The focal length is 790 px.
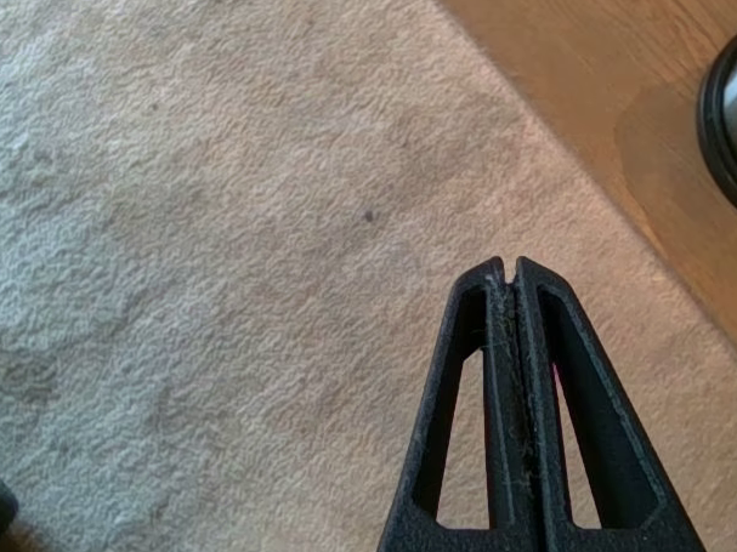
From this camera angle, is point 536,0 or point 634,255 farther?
point 536,0

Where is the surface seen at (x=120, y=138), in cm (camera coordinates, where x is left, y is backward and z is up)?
(23.1, -78.1, 12.7)

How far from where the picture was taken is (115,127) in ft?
2.573

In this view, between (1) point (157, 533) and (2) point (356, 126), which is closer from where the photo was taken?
(1) point (157, 533)

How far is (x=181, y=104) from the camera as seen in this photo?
78.5 centimetres

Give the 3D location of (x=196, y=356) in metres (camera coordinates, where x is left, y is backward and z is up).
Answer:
(0.152, -0.720, -0.073)

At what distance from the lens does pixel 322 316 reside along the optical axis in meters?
0.722

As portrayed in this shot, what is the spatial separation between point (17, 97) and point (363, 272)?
37.5 cm

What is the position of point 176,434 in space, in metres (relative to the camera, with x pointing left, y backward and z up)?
(0.166, -0.704, -0.141)

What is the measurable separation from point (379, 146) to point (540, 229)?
0.561 feet

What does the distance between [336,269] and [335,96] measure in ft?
0.564

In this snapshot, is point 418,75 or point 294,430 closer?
point 294,430

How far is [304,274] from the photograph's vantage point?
0.733 metres

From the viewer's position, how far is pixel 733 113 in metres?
0.711

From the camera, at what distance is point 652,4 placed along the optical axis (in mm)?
787

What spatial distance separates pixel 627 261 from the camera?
0.717 m

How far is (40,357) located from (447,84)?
450 millimetres

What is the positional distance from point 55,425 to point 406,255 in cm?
34.3

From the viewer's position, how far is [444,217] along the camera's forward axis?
0.738 m

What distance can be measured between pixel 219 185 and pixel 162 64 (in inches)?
5.40

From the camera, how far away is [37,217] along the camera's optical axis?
0.767 metres
